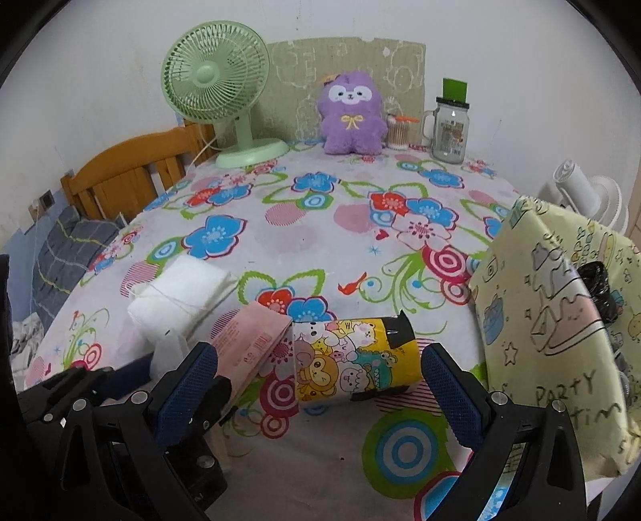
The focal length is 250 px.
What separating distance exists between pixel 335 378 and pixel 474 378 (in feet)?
0.234

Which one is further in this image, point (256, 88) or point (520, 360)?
point (256, 88)

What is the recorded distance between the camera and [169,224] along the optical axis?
1.010 ft

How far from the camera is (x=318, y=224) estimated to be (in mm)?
269

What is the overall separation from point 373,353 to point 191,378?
3.73 inches

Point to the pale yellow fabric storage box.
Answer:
(561, 321)

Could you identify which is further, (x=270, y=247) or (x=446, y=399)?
(x=270, y=247)

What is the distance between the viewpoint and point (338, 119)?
0.419 metres

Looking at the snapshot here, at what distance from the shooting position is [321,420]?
12.6cm

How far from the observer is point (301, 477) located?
101mm

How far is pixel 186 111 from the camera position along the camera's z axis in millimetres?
343

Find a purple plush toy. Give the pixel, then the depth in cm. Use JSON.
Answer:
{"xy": [353, 116], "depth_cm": 41.1}

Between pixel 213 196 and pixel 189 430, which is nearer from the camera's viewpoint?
pixel 189 430

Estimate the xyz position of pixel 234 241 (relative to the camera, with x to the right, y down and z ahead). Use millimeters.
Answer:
(-92, -37, 260)

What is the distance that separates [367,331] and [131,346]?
197 millimetres

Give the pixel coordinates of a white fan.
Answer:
(585, 192)

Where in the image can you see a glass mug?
(449,128)

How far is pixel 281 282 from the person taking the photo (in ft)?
0.690

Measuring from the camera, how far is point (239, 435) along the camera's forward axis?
12.0 cm

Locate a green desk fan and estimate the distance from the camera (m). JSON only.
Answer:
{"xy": [216, 88], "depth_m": 0.309}

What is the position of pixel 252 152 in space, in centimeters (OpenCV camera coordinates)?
(-13.8, -25.4, 45.6)

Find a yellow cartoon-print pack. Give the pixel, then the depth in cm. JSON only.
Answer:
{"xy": [357, 359], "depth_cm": 12.9}

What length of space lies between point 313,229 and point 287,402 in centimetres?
18.0
